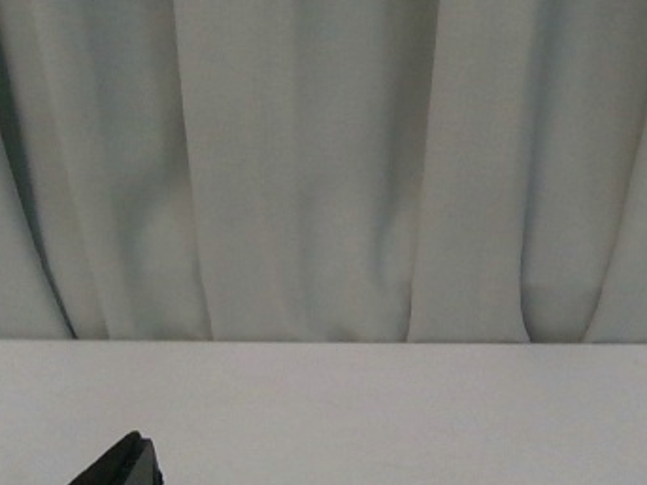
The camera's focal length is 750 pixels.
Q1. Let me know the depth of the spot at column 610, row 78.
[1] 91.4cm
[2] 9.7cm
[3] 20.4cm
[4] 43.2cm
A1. 4

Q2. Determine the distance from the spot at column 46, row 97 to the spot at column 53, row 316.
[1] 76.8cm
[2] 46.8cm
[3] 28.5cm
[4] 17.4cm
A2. 4

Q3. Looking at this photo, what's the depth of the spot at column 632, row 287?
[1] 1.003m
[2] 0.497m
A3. 2

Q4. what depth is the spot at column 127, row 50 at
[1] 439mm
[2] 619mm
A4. 1

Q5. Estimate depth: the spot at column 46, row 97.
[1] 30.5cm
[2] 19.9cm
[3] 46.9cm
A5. 3

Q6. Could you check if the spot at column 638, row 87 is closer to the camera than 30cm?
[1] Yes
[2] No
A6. 2

